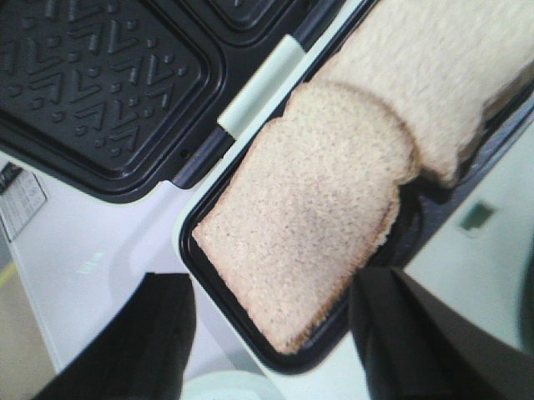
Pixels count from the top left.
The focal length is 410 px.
Looking at this photo, what's the depth of the bread at column 306, row 208? Reply in plain English.
Answer:
Its depth is about 231 mm.
Measure the width of the bread at column 306, row 208 from the image. Reply in plain English.
Answer:
Around 138 mm across.
Depth estimate for the small white label at column 22, row 199, please. Reply in plain English.
Answer:
It's about 506 mm away.
